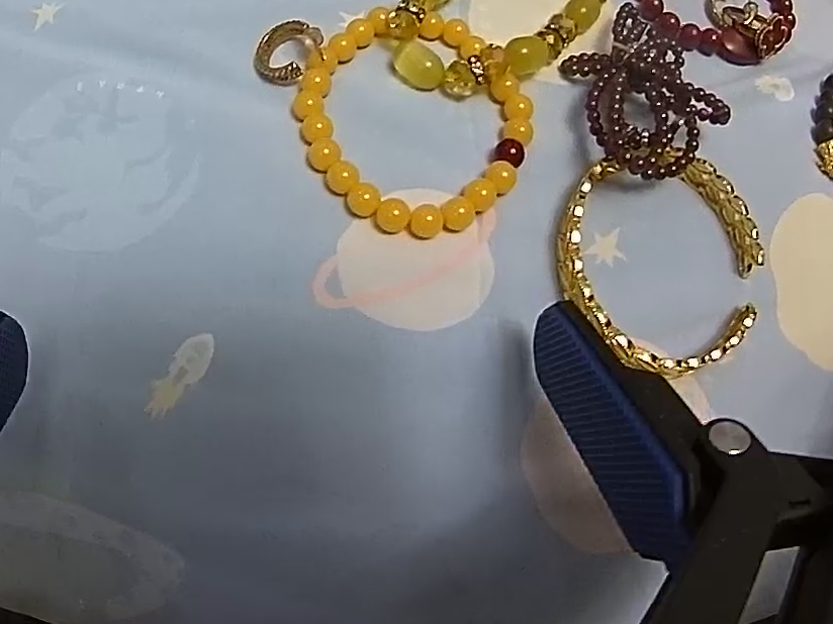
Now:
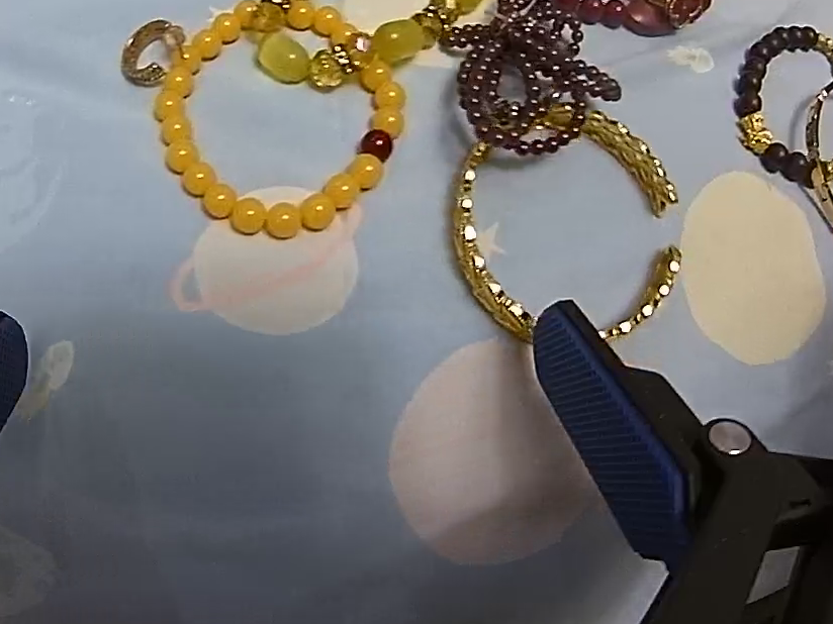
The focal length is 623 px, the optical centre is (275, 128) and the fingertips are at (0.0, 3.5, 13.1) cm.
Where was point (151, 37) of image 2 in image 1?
[285, 37]
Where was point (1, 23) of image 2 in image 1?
[122, 13]
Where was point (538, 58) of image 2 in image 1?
[662, 86]
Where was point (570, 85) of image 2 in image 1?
[688, 111]
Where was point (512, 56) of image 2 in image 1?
[636, 84]
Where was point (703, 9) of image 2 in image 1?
[785, 42]
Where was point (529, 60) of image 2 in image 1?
[654, 88]
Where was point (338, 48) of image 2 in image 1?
[473, 59]
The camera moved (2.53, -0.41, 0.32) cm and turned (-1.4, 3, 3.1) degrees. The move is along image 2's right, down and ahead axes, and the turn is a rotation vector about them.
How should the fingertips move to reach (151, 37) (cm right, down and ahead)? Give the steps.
Same point in image 1: (285, 37)
Lens distortion: small
Corrected for the turn = (285, 37) rotated by (1.4, -3, -3.1) degrees = (247, 22)
Shift in x = 247 - 151 = 96 px
Pixels from centre = 247 - 275 = -28 px
Depth = (focal length × move right - pixels from centre × move ahead) / shift = (623 × 2.53 - (-28) × 0.32) / 96 = (1576.19 - (-8.96)) / 96 = 1585.15 / 96 = 16.5 cm
Right of the camera = (x - centre x) × depth / focal length = (151 - 275) × 16.5 / 623 = -3.3 cm
Down from the camera = (y - centre y) × depth / focal length = (37 - 128) × 16.5 / 623 = -2.4 cm
Offset = (right, down, depth) - fingertips = (-3.3, -2.4, 16.5) - (0.0, 3.5, 13.1) = (-3.3, -5.9, 3.4) cm
Is that point where the fingertips would close? no
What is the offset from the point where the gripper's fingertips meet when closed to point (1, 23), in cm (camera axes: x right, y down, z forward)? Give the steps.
Same point in image 1: (122, 13)
Lens distortion: too large to triangulate
Estimated depth ≈ 17.2 cm
Right of the camera ≈ -8.2 cm
Down from the camera ≈ -3.1 cm
Offset = (right, down, depth) - fingertips = (-8.2, -3.1, 17.2) - (0.0, 3.5, 13.1) = (-8.2, -6.6, 4.1) cm
Is that point where the fingertips would close? no
